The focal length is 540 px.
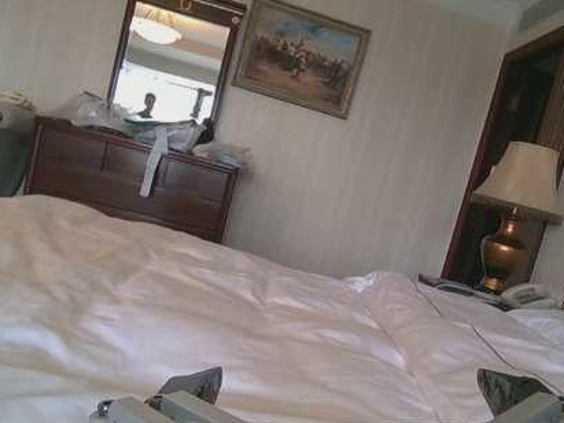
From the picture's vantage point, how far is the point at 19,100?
3.127m

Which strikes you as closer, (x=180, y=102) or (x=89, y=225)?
(x=89, y=225)

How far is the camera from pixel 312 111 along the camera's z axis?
148.83 inches

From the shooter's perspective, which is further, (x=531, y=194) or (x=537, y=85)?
(x=537, y=85)

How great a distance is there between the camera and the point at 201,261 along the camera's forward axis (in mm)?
1476

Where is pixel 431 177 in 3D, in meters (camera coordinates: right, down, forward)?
(1.084, -0.241, 3.843)

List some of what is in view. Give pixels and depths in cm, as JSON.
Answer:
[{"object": "bed", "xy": [98, 279], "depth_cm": 99.7}]

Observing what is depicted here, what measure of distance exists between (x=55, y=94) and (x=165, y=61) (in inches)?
29.62

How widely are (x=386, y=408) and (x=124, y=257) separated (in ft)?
2.524

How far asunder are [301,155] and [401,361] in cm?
293.0

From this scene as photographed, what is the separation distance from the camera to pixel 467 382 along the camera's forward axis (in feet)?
2.560

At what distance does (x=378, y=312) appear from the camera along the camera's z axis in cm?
132.6

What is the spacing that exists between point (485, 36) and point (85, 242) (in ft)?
11.063

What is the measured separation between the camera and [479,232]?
12.267 feet

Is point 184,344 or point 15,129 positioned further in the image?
point 15,129

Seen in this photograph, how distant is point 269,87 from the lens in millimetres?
3750

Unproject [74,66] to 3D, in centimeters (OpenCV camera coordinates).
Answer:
(-134.8, -94.0, 369.9)

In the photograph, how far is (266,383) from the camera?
2.268 ft
